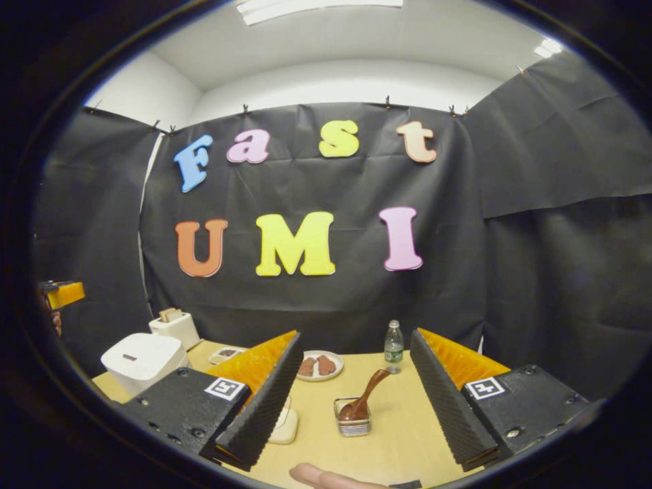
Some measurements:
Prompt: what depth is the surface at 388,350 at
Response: Approximately 59.8cm.

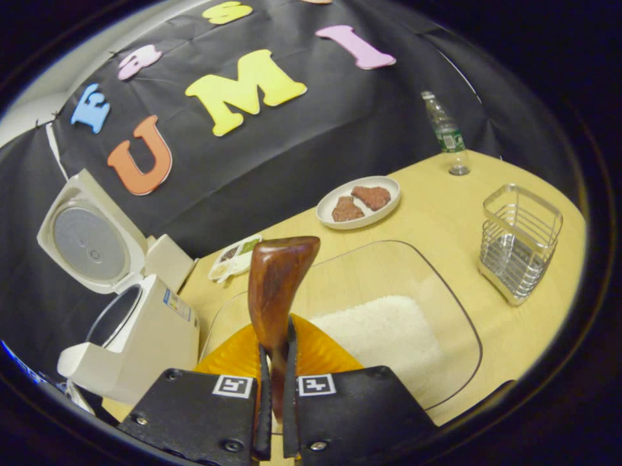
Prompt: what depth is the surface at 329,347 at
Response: Approximately 9.5cm.

